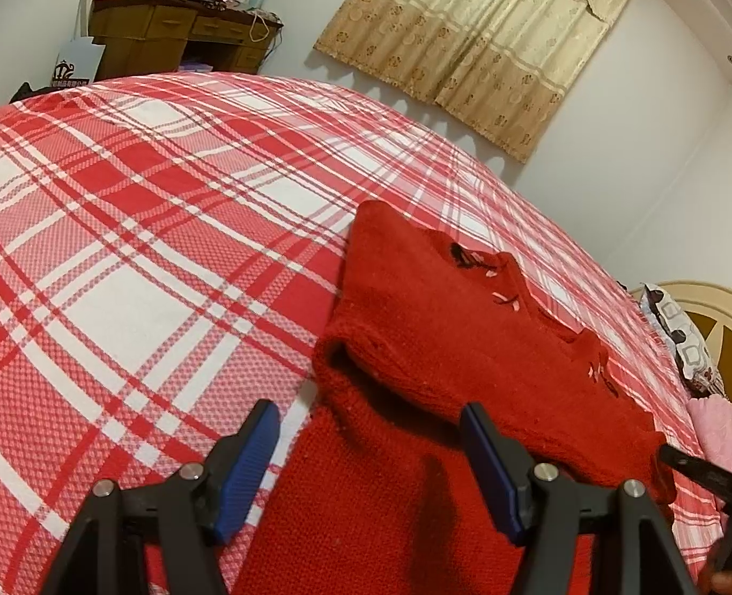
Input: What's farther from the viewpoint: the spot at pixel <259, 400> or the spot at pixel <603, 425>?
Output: the spot at pixel <603, 425>
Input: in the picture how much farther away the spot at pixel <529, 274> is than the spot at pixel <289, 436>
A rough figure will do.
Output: ~27 cm
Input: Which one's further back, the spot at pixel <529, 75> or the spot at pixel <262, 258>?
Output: the spot at pixel <529, 75>
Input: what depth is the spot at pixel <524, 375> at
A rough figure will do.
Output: ~18 cm
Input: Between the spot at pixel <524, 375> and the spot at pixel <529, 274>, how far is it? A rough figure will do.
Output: ~24 cm
